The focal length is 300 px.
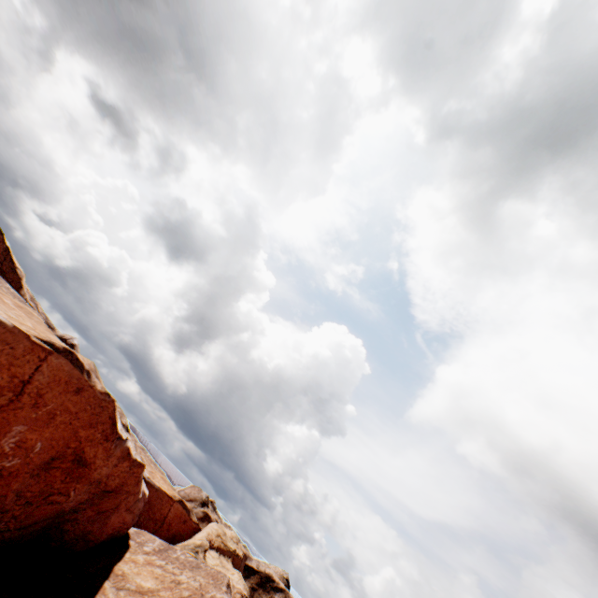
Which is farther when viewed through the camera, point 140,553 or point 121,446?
point 140,553

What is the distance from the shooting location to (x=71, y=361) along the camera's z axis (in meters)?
13.2

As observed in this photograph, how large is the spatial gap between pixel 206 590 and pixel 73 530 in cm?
992

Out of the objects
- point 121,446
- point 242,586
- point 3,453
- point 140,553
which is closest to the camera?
point 3,453

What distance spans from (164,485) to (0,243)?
1658 inches

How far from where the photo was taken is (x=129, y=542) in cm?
2330

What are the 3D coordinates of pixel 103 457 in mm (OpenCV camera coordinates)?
(-11130, 9005, 17000)

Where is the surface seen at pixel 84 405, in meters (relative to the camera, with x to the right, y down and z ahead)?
(-10.31, 5.10, 14.38)

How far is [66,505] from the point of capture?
17.3 metres

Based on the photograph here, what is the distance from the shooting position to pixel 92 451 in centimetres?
1620

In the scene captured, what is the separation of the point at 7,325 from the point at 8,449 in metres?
5.75

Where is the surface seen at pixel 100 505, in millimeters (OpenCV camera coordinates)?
(-13572, 14083, 20438)

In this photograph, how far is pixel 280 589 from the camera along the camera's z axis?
4156 centimetres

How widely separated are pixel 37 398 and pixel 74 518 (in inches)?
503

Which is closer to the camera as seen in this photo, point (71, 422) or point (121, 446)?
point (71, 422)

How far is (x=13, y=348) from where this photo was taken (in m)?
11.0

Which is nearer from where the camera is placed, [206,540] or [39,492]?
[39,492]

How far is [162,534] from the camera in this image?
33969 mm

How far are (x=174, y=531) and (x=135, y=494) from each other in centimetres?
1712

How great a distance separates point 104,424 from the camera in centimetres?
1596

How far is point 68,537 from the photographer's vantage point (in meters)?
19.6

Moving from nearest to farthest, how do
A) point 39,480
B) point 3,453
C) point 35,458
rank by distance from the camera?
point 3,453, point 35,458, point 39,480

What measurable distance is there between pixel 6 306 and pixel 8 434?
5368 millimetres
